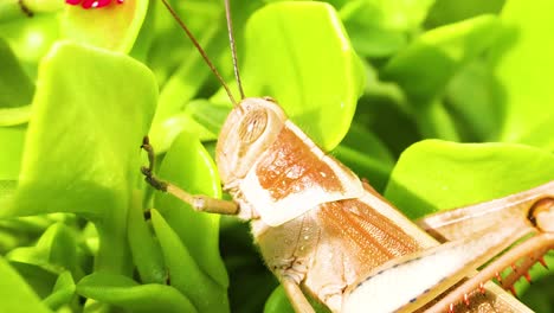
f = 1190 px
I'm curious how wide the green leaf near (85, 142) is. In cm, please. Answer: 1.1 cm
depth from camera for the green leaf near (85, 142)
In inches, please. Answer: 4.5 in
